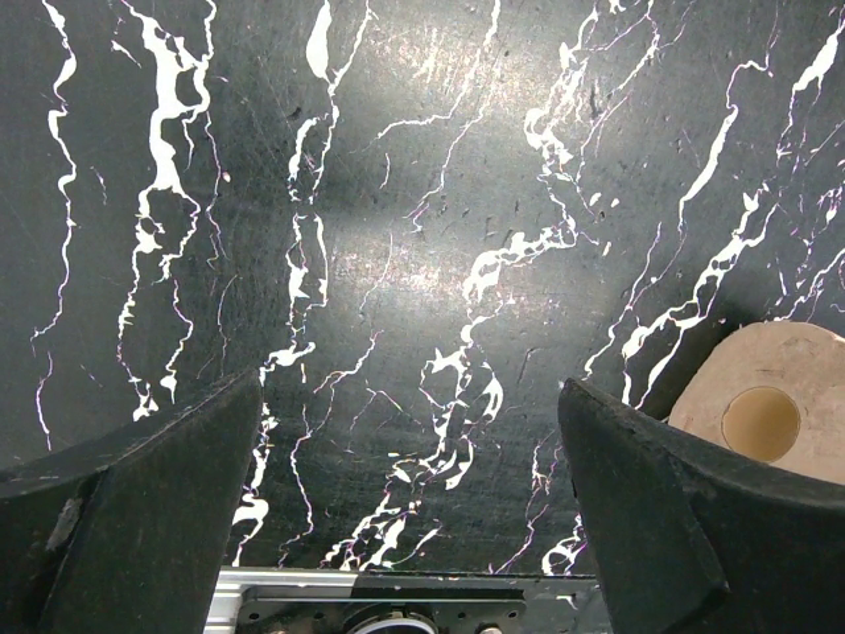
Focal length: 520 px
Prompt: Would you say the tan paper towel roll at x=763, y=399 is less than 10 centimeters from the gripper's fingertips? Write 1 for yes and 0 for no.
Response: 0

